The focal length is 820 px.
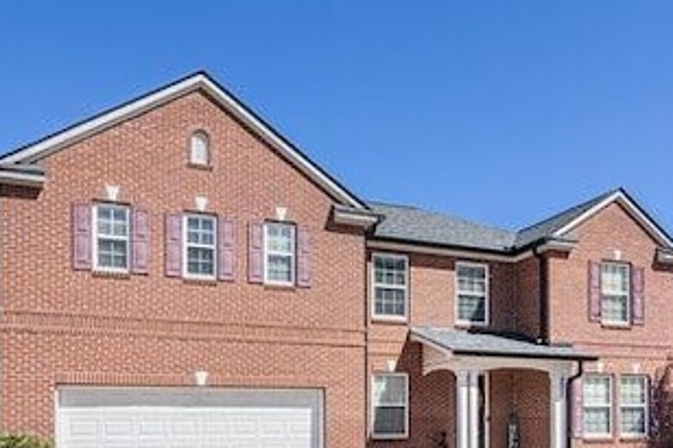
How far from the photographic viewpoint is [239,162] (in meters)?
17.9

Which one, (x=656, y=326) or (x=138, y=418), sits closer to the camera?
(x=138, y=418)

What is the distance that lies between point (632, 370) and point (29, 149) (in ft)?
52.8

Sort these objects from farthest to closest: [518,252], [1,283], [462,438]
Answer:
1. [518,252]
2. [462,438]
3. [1,283]

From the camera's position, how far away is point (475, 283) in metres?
21.7

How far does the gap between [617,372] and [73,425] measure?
46.1 ft

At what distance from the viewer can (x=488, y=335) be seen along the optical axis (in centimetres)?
2093

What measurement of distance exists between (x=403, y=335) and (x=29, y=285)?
28.4ft

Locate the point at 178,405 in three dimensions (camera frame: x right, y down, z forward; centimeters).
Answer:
(-323, 371, 1667)

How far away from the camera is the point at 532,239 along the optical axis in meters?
21.8

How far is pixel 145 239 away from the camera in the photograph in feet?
55.2

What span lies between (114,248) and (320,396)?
5.36 metres

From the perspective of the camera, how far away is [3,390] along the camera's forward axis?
599 inches

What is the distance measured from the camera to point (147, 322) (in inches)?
651

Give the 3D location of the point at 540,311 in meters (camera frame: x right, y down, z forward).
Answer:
(5.39, 2.30, 21.26)

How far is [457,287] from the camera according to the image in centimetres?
2136

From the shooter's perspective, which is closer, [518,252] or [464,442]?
[464,442]

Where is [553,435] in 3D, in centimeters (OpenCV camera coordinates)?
(542, 527, 1979)

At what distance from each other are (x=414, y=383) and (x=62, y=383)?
833cm

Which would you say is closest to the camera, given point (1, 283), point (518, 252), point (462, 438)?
point (1, 283)

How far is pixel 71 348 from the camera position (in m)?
15.9

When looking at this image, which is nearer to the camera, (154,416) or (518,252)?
(154,416)

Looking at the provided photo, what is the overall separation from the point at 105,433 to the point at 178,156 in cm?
580
